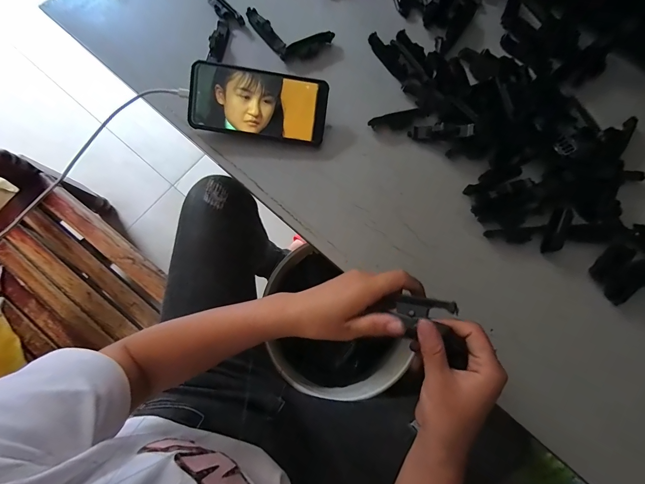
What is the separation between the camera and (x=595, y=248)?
38.1 cm

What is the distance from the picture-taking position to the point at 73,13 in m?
0.44

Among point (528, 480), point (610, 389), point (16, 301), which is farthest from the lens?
point (528, 480)

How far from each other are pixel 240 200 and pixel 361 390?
0.41 m

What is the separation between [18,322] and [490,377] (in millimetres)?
856

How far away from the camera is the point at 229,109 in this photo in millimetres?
385

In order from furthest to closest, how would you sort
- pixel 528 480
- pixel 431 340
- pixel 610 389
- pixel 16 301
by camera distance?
pixel 528 480 > pixel 16 301 > pixel 610 389 > pixel 431 340

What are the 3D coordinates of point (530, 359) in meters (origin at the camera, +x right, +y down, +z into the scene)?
(0.251, 0.142, 0.367)

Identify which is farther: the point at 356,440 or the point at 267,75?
the point at 356,440

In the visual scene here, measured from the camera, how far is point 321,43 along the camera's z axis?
0.43 meters

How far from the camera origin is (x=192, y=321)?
0.32 m

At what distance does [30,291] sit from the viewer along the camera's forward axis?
0.63 m

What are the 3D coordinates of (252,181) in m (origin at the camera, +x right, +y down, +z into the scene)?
(-0.091, -0.077, 0.391)

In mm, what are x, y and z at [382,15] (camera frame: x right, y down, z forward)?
(88, -332, 445)

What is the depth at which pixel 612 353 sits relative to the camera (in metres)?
0.37

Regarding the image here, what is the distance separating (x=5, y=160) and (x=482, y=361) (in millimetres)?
906

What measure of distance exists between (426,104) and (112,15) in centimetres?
46.8

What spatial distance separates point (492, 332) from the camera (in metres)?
0.36

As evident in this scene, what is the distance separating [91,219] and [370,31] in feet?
2.13

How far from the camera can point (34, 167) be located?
68.6 centimetres

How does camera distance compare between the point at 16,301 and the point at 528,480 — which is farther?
the point at 528,480

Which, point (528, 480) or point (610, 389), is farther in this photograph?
point (528, 480)

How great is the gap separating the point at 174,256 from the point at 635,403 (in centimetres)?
64.3
